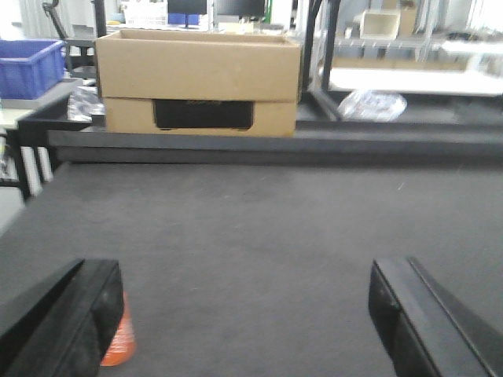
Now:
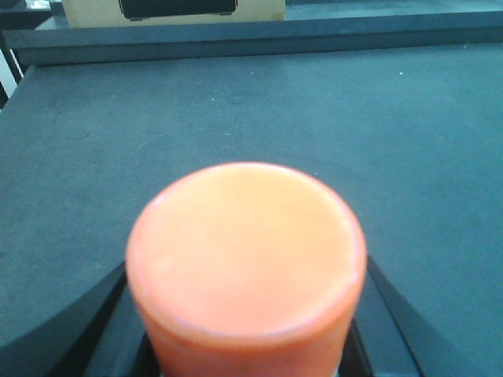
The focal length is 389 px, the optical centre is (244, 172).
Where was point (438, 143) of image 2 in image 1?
[439, 246]
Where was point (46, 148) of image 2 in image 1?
[68, 228]
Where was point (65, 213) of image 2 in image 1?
hidden
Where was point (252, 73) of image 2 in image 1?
[264, 178]
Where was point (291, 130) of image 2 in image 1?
[298, 227]
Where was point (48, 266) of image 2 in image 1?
hidden
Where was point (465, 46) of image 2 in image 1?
[459, 169]
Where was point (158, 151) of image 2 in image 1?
[171, 237]
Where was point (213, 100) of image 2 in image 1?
[226, 197]
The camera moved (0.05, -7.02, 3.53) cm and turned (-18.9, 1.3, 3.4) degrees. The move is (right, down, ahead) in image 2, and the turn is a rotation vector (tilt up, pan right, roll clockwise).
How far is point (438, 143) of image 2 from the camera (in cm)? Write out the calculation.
Match in image 1: (439, 246)
Lens distortion: small
With the camera's turn undone = (439, 246) rotated by (18.9, -1.3, -3.4) degrees = (428, 105)
Shift in y = 105 − 143 = -38 px
Pixels from centre = 105 − 172 = -67 px
Depth = (focal length × move down − pixels from centre × move ahead) / shift = (389 × (-7.02) − (-67) × 3.53) / (-38) = (-2730.78 − (-236.51)) / (-38) = -2494.27 / (-38) = 65.6 cm
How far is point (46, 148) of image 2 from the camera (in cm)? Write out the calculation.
Match in image 1: (68, 228)
Lens distortion: small
With the camera's turn undone = (68, 228) rotated by (18.9, -1.3, -3.4) degrees = (57, 109)
Shift in y = 109 − 148 = -39 px
Pixels from centre = 109 − 172 = -63 px
Depth = (focal length × move down − pixels from centre × move ahead) / shift = (389 × (-7.02) − (-63) × 3.53) / (-39) = (-2730.78 − (-222.39)) / (-39) = -2508.39 / (-39) = 64.3 cm
